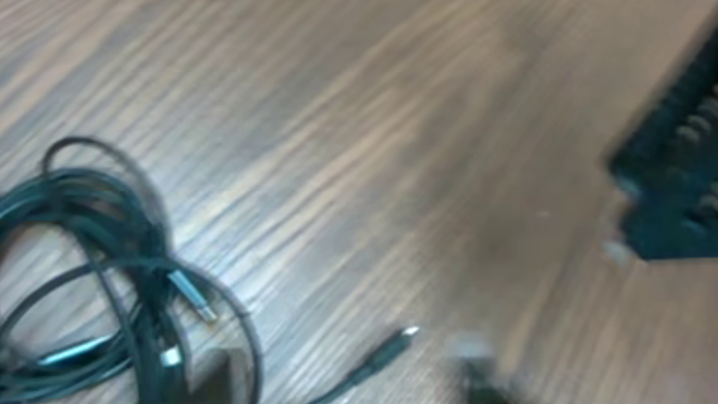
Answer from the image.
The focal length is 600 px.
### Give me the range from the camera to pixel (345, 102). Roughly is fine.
0.34 metres.

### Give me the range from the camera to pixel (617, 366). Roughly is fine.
0.34 metres.

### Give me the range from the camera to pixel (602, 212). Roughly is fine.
0.37 metres.

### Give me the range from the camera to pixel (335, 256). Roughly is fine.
0.32 metres.

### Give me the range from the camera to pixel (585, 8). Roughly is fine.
0.42 metres.

